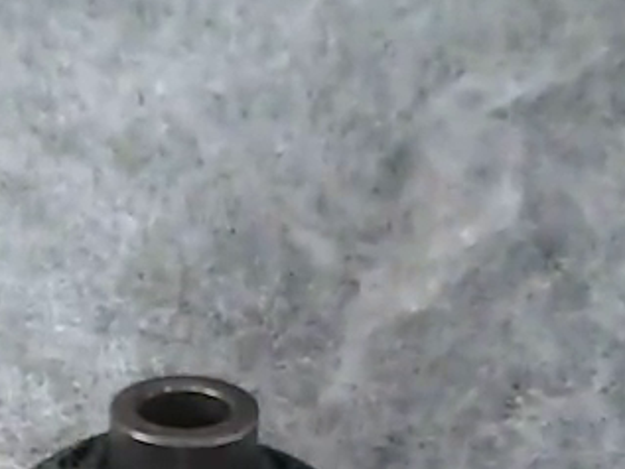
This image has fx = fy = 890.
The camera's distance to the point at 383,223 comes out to 134 millimetres.
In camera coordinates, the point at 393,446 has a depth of 135 millimetres.
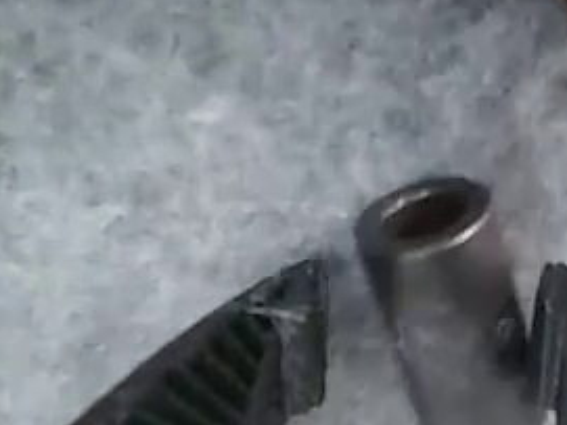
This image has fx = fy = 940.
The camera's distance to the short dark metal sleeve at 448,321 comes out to 119 millimetres.
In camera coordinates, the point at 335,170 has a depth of 127 millimetres.
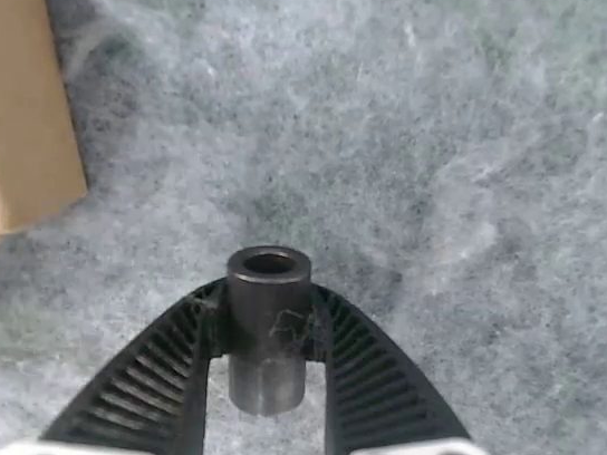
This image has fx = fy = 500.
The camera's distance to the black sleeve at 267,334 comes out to 110 millimetres.
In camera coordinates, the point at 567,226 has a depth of 128 millimetres.
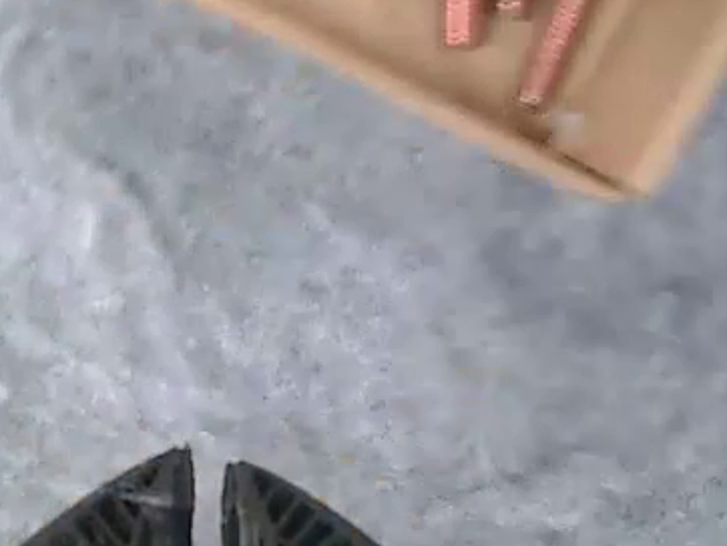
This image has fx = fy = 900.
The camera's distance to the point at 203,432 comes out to 228 millimetres.
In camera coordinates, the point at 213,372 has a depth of 226 millimetres.
